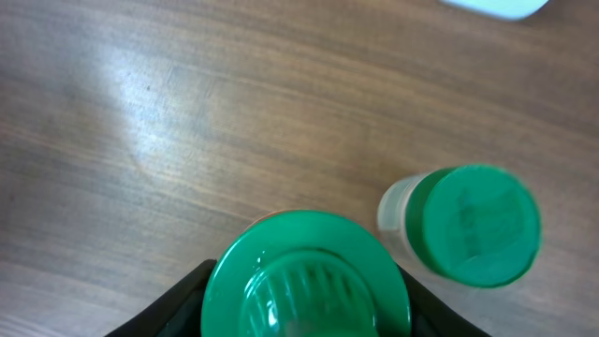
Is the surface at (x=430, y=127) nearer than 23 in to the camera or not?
yes
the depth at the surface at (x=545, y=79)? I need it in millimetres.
266 mm
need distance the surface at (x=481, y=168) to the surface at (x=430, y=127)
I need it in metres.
0.097 m
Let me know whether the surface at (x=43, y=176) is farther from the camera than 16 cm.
yes
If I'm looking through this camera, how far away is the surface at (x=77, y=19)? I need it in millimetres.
256 mm
